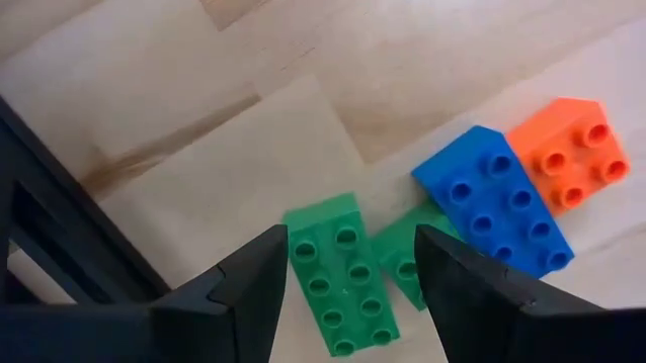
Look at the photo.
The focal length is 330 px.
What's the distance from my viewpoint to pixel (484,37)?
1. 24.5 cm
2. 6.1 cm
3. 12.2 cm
3
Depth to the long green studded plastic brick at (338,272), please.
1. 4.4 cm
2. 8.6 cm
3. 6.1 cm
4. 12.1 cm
4
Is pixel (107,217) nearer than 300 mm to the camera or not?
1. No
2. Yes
2
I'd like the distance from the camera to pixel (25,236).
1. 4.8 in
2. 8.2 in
1
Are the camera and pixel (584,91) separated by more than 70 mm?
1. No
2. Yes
2
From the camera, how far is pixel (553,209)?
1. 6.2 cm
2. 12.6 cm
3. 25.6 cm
2
